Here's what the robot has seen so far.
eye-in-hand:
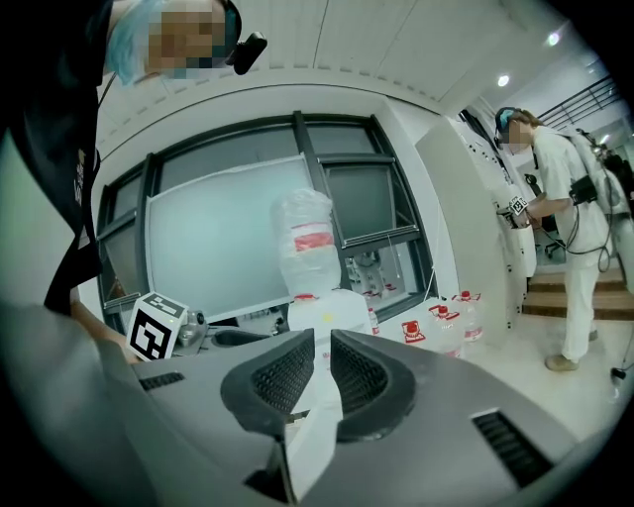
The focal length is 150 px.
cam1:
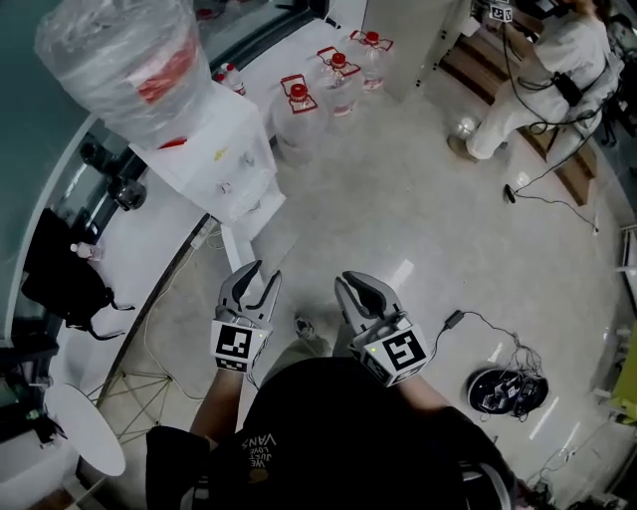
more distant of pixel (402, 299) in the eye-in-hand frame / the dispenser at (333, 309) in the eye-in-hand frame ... pixel (402, 299) in the eye-in-hand frame
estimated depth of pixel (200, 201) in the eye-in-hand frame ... 3.8 ft
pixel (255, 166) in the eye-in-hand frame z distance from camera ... 4.1 ft
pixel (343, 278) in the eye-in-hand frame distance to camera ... 3.9 ft
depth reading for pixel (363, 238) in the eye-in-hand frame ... 4.1 ft
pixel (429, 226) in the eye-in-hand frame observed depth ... 4.3 ft
